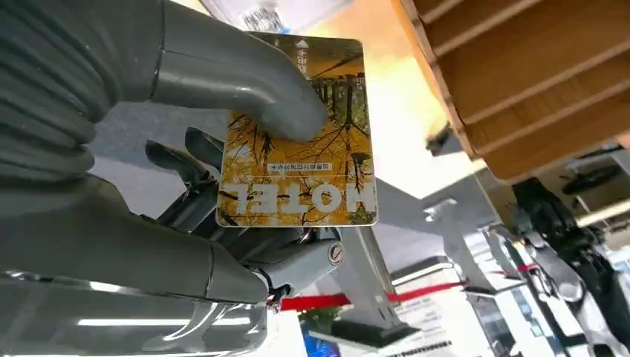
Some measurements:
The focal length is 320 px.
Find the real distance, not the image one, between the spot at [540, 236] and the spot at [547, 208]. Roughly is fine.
~0.2 metres
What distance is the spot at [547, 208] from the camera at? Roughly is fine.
~1.8 metres
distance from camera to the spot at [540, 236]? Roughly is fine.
~1.7 metres
